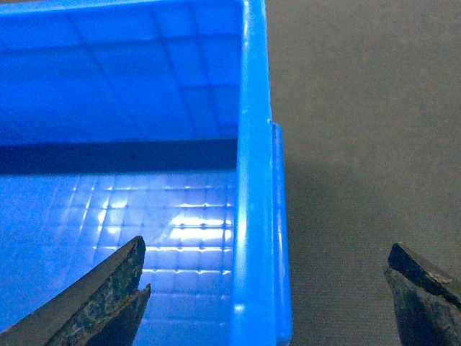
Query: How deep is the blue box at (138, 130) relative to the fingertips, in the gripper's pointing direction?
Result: Projected onto the approach axis, the distance from the fingertips to the blue box at (138, 130) comes to 23.6 centimetres.
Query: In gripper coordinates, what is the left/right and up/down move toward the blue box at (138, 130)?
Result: To line the gripper up with the blue box at (138, 130) in its own frame, it should move 12.4 centimetres left and 4.7 centimetres down.
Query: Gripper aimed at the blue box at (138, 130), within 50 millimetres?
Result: nope
